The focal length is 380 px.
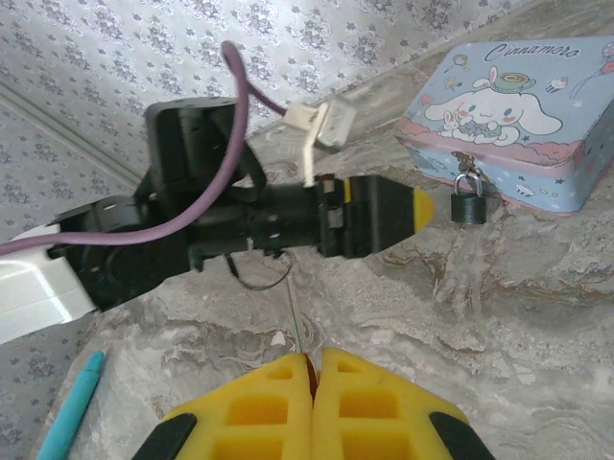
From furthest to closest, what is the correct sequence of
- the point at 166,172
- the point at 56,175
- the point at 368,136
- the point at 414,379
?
the point at 56,175 → the point at 368,136 → the point at 414,379 → the point at 166,172

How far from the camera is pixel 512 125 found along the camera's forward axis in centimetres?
30.9

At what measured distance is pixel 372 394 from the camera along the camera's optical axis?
7.1 cm

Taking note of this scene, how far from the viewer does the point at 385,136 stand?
51.4 cm

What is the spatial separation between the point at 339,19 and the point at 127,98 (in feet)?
1.514

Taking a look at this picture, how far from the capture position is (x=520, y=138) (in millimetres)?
298

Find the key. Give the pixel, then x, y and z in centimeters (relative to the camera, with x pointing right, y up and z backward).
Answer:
(298,321), at (-1.1, -10.6, -43.7)

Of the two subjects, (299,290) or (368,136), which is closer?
(299,290)

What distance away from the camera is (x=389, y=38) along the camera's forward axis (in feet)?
1.890

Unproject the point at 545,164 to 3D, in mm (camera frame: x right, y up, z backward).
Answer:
(175, 49, -274)

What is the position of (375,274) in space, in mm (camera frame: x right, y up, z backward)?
(73, -48, -407)

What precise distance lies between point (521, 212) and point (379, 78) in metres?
0.349

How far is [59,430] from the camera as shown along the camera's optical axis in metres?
0.568

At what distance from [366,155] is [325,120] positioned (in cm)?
22.8

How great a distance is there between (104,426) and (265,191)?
0.498 m

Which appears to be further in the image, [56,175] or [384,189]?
[56,175]

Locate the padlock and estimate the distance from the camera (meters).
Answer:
[468,206], 0.355 meters

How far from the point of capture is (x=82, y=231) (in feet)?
0.838

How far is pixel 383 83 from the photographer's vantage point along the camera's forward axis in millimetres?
583
